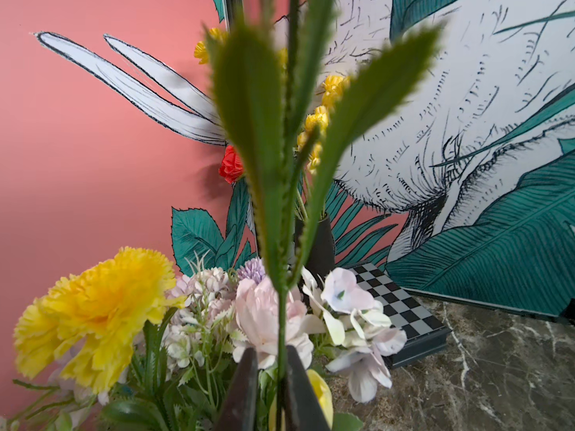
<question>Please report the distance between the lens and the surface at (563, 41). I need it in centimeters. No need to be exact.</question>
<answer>Around 46 centimeters</answer>
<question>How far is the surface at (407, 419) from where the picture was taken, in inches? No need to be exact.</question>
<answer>Around 16 inches</answer>
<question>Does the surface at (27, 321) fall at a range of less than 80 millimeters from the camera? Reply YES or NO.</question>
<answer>NO</answer>
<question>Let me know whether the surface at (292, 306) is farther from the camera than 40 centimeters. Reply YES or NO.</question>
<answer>NO</answer>
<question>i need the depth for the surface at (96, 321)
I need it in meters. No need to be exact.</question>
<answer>Around 0.11 meters</answer>
